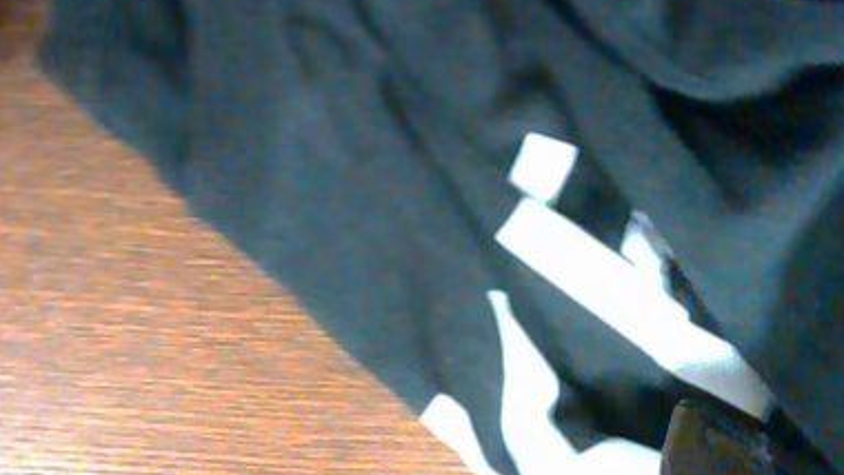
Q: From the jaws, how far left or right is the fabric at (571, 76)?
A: 5.8 centimeters to the right
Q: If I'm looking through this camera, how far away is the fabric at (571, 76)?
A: about 16.5 centimeters
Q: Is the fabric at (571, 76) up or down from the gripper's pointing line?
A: up
